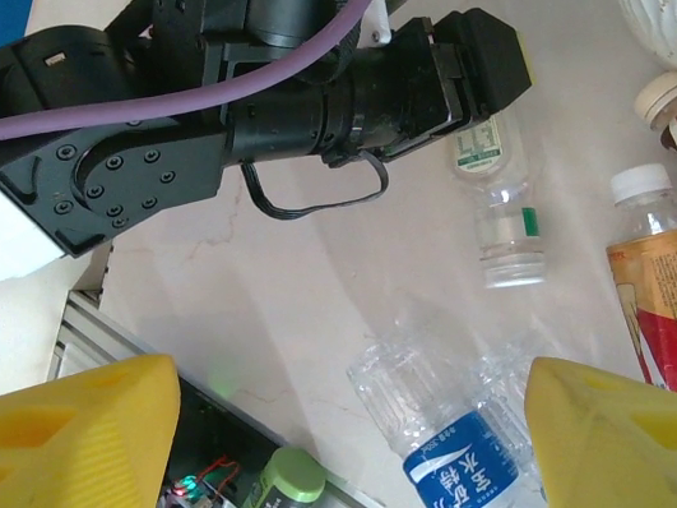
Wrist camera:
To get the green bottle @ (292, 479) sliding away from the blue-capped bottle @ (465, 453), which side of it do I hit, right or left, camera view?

right

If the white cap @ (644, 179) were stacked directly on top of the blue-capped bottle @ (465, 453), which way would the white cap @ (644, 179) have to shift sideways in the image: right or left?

left

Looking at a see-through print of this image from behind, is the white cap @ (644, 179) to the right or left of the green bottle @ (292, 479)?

left

